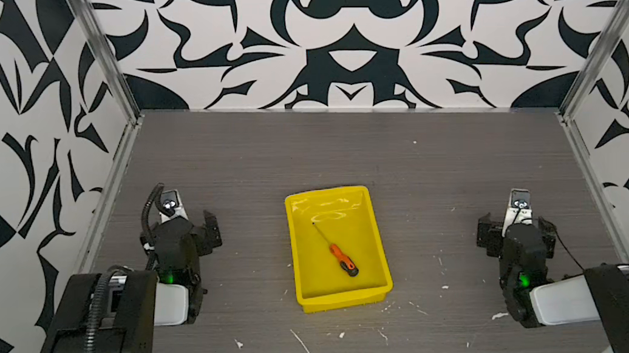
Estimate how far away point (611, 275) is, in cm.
51.9
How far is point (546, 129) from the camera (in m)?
1.24
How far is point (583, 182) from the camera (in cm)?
111.7
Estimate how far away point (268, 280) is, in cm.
93.8
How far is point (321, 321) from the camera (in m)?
0.88
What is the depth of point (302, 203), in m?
1.02
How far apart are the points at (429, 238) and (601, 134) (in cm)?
54.3
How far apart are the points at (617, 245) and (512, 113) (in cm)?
41.9
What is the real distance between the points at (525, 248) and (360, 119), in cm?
62.0
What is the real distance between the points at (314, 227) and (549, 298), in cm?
49.6
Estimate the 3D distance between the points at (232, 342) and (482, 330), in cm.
47.1
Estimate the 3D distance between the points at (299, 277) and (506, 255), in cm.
37.0
